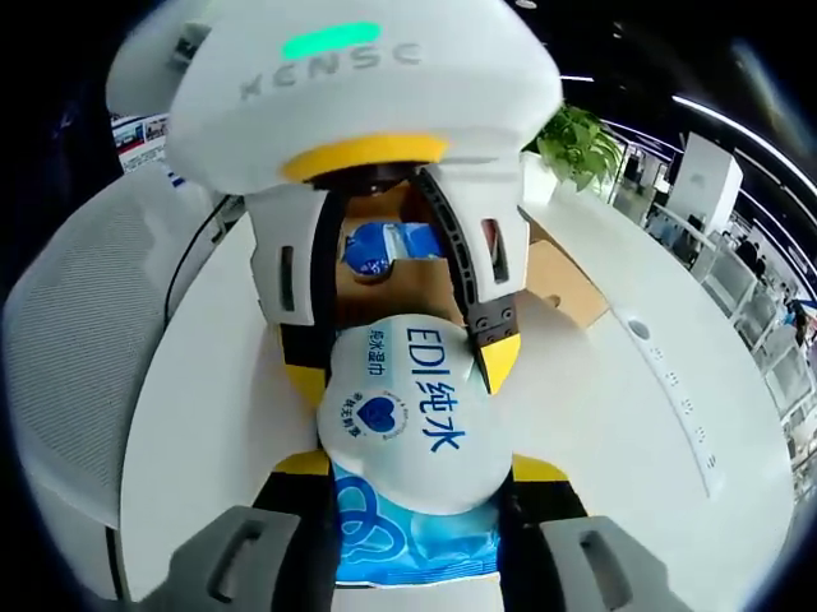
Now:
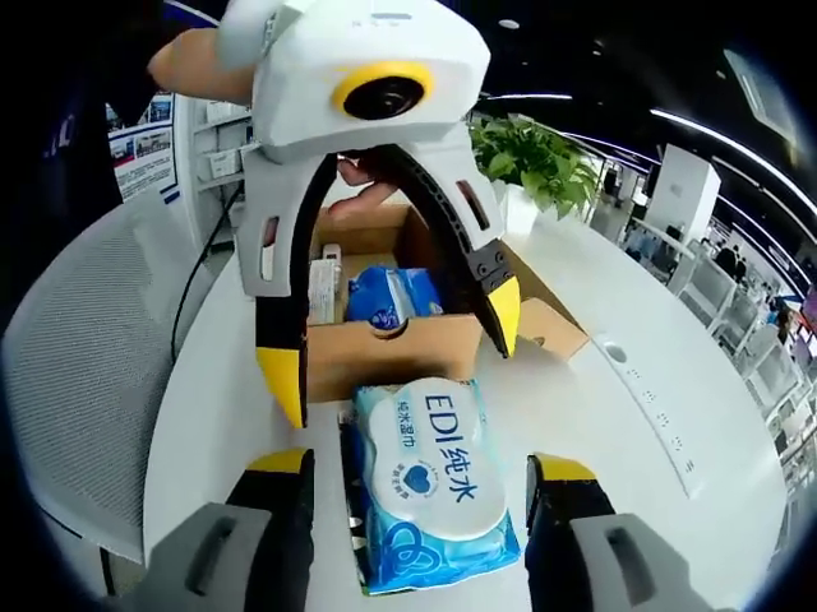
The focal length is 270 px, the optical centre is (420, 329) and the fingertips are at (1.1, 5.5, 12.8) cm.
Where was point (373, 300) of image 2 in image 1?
[366, 252]
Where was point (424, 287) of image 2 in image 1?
[424, 241]
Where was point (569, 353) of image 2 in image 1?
[588, 321]
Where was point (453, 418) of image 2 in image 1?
[440, 352]
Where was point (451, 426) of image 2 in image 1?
[435, 359]
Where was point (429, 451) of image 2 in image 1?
[401, 383]
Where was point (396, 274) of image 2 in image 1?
[395, 229]
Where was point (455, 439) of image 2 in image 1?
[438, 372]
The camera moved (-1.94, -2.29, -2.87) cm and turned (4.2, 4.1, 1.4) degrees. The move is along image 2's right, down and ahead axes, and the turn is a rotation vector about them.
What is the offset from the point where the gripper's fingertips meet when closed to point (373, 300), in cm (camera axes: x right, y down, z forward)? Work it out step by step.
Same point in image 1: (366, 252)
Lens distortion: too large to triangulate
Depth by eye ~ 25.5 cm
Right of the camera = (x - centre x) * depth / focal length = (373 - 420) * 25.5 / 270 = -4.4 cm
Down from the camera = (y - centre y) * depth / focal length = (300 - 329) * 25.5 / 270 = -2.7 cm
From the fingertips = (right, down, depth) - fingertips = (-4.4, -2.7, 25.5) - (1.1, 5.5, 12.8) = (-5.5, -8.2, 12.7) cm
Between the fingers? no
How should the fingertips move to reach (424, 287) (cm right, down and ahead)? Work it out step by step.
Same point in image 1: (424, 241)
Lens distortion: too large to triangulate
Depth by eye ~ 27.7 cm
Right of the camera = (x - centre x) * depth / focal length = (424 - 420) * 27.7 / 270 = 0.4 cm
Down from the camera = (y - centre y) * depth / focal length = (287 - 329) * 27.7 / 270 = -4.3 cm
From the fingertips = (right, down, depth) - fingertips = (0.4, -4.3, 27.7) - (1.1, 5.5, 12.8) = (-0.7, -9.8, 14.9) cm
Between the fingers? no
